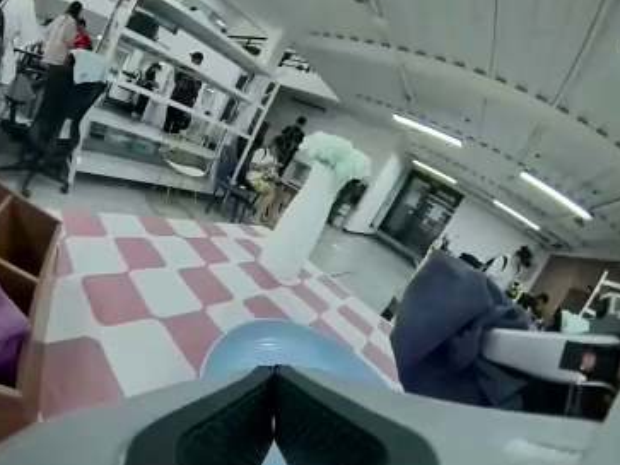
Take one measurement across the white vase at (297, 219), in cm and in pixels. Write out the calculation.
True size ≈ 8.2 cm
Opposite edges: (285, 212), (321, 233)
Size in pixels = sqrt((321 - 285)^2 + (233 - 212)^2) = 42 px
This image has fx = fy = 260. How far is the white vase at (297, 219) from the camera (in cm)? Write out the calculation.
Depth = focal length * true size / size in pixels = 260 * 8.2 / 42 = 50.8 cm
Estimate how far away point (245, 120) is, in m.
3.283
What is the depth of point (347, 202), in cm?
535.5
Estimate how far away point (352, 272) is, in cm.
352.6
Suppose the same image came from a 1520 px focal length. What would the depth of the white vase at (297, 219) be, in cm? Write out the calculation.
Depth = focal length * true size / size in pixels = 1520 * 8.2 / 42 = 296.8 cm
